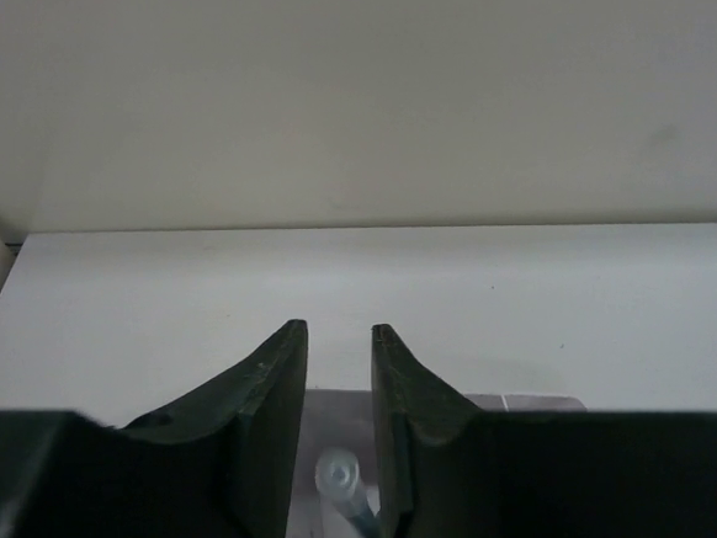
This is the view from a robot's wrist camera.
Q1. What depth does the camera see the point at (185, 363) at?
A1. Approximately 0.33 m.

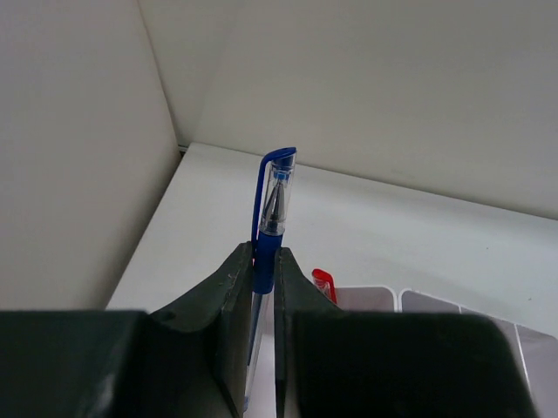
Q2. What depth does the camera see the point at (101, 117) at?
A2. Approximately 0.30 m.

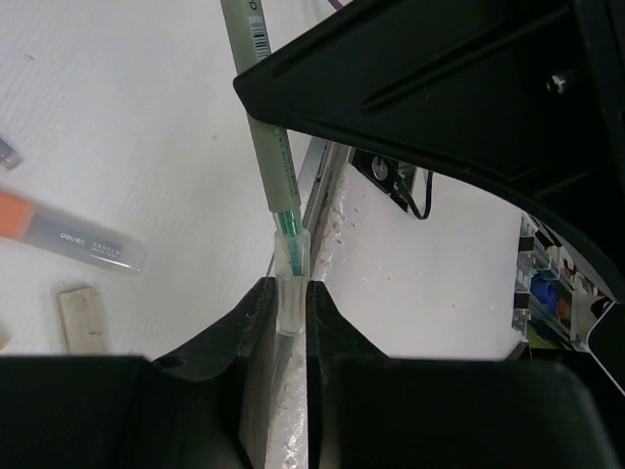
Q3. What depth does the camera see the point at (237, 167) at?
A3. Approximately 0.34 m.

